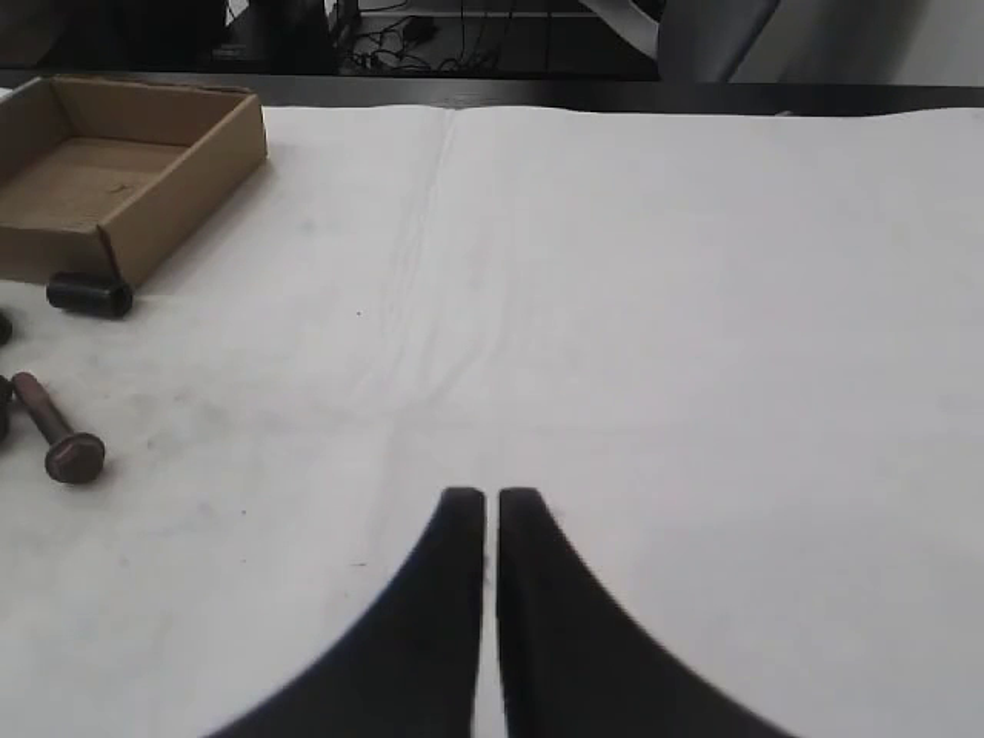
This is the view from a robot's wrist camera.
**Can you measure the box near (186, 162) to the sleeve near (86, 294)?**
~9.0 cm

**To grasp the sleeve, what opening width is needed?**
Approximately 1.9 cm.

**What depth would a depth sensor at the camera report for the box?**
Roughly 39.9 cm.

